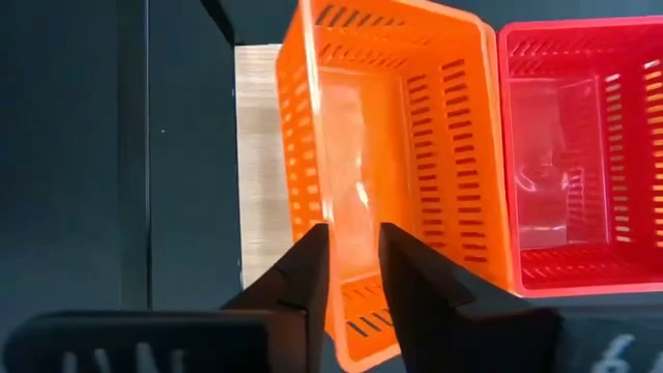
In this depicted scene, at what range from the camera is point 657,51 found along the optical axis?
20.8 centimetres

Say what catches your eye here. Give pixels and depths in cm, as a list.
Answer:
- shelf [255, 165]: 25.5 cm
- red basket [565, 155]: 26.3 cm

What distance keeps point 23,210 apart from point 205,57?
212 mm

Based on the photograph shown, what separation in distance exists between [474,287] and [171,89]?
1.011ft

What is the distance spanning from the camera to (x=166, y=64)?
301mm

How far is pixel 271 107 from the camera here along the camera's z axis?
0.26 metres

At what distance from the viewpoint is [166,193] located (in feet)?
0.97

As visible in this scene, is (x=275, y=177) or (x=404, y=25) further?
(x=275, y=177)

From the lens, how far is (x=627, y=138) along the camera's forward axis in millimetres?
239

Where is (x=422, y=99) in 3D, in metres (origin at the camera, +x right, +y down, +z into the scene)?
(0.065, -0.059, 0.231)

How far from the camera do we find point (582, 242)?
26.0 cm

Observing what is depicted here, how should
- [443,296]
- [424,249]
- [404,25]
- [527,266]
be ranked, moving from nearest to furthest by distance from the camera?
[443,296]
[424,249]
[404,25]
[527,266]

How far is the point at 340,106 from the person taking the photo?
0.23m

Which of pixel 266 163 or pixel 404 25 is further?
pixel 266 163

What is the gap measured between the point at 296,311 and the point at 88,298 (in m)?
0.32

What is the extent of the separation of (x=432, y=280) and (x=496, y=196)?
0.14 m

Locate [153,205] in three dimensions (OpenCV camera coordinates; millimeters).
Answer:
(-154, 18, 296)

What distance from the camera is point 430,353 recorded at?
6.8 cm
